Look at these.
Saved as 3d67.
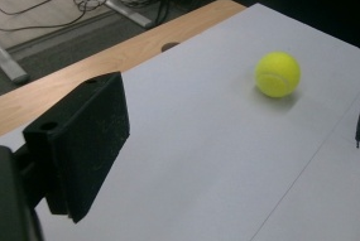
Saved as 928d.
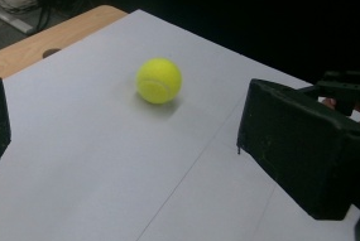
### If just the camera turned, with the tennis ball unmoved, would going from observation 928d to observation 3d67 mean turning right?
no

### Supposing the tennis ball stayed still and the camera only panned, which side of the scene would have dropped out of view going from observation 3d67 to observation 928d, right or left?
left

